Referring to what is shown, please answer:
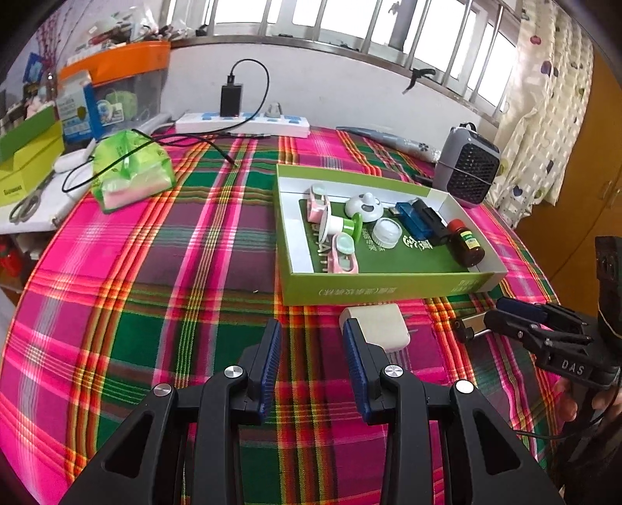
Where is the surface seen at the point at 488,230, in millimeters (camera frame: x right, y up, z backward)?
(305, 58, -326)

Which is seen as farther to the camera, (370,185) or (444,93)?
(444,93)

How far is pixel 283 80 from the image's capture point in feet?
1.601

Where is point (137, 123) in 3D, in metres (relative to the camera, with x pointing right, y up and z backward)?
(-0.401, 0.328, -0.375)

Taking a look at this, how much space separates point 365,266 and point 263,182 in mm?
150

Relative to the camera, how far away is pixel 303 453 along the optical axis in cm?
10.1

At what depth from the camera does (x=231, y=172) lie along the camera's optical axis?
0.889 ft

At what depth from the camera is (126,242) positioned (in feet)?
0.553

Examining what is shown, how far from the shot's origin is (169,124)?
0.357 m

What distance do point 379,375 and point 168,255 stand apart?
0.575ft

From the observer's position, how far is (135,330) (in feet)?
0.408

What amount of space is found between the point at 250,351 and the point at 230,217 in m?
0.156

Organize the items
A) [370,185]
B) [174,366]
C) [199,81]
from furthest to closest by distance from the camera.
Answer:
[199,81], [370,185], [174,366]

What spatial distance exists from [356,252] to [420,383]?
0.499 feet

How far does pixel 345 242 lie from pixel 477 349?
6.06 inches

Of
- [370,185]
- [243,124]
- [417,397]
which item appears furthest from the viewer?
[243,124]

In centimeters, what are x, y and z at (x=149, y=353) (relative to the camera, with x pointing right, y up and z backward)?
(-10.0, -5.6, -11.8)

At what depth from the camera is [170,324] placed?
0.135 meters

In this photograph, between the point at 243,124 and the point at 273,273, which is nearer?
the point at 273,273

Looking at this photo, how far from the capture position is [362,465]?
0.323ft

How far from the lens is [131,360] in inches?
4.37

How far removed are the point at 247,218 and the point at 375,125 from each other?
0.589 m

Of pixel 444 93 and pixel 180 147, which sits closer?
pixel 180 147
